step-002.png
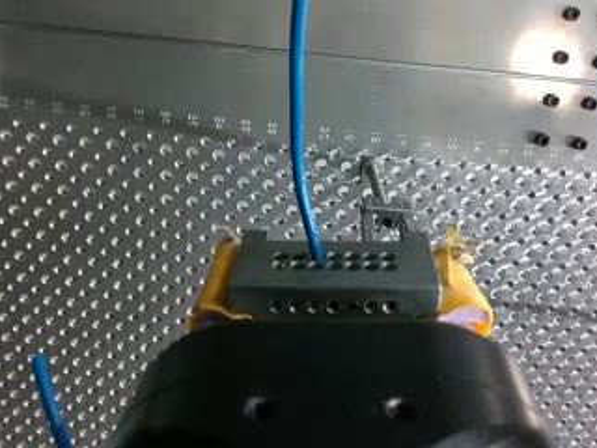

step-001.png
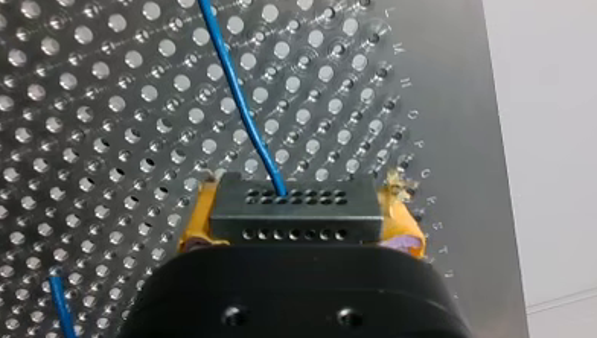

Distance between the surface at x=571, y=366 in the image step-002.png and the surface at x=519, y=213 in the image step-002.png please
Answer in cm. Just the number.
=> 16.3
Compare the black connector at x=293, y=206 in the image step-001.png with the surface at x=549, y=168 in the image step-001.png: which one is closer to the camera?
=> black connector at x=293, y=206 in the image step-001.png
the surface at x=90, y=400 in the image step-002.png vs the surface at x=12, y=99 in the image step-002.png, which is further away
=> surface at x=90, y=400 in the image step-002.png
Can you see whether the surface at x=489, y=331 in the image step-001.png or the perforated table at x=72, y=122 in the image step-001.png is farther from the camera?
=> surface at x=489, y=331 in the image step-001.png
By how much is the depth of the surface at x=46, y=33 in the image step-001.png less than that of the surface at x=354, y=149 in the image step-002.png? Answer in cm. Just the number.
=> 18.4
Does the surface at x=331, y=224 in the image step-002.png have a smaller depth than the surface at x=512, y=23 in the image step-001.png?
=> yes
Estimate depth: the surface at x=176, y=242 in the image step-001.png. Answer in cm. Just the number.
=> 30.2
